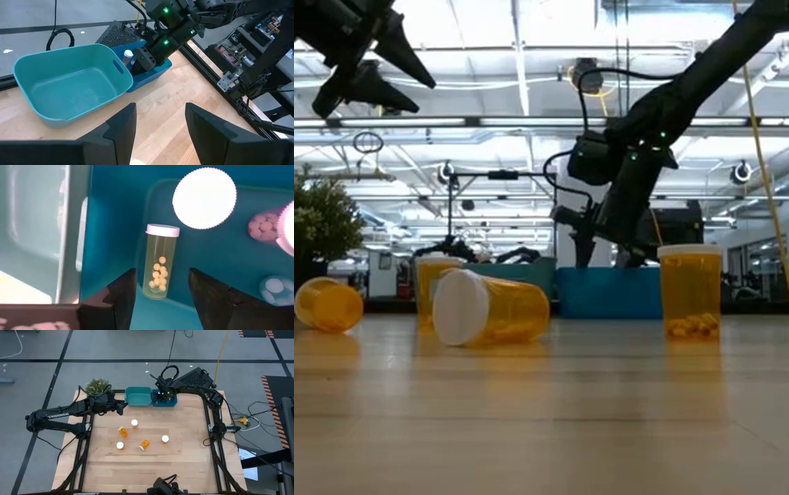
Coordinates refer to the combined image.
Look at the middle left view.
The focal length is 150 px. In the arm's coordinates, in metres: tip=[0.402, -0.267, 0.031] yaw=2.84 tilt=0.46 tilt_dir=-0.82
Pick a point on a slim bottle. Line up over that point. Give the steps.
Slim bottle: pixel (160, 258)
Where the gripper would land: (167, 268)
Offset right in the image: about -0.006 m
Offset up in the image: about 0.008 m
Image right, in the arm's axes = (cos(yaw), sin(yaw)) = (cos(2.84), sin(2.84)) = (-0.955, 0.297)
Image up, in the arm's axes = (-sin(yaw), cos(yaw)) = (-0.297, -0.955)
Move = offset right * image right + offset up * image up = -0.006 * (-0.955, 0.297) + 0.008 * (-0.297, -0.955) = (0.003, -0.009) m
Goal = tip + move = (0.402, -0.267) + (0.003, -0.009) = (0.405, -0.276) m
Distance to move = sqrt(0.003^2 + (-0.009)^2) = 0.009 m
Lined up before the move (within 0.02 m)? 0.009 < 0.02, so yes
